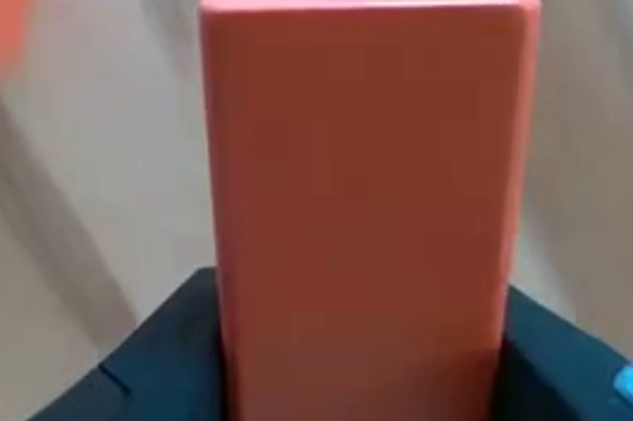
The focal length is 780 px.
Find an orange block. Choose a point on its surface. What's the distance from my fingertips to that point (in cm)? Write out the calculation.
Where the fingertips would meet: pixel (340, 302), depth ≈ 10.9 cm
Orange block: pixel (371, 39), depth ≈ 6.6 cm
Ahead = object depth − fingertip depth = 6.6 − 10.9 = -4.3 cm
Right of the fingertips ≈ -0.1 cm
Down from the fingertips ≈ -3.0 cm
Straight-line distance = √(ahead² + right² + down²) = √((-4.3)² + (-0.1)² + (-3.0)²) = 5.2 cm
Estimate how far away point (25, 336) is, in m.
0.18
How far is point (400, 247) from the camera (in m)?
0.07
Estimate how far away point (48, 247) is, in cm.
17.4
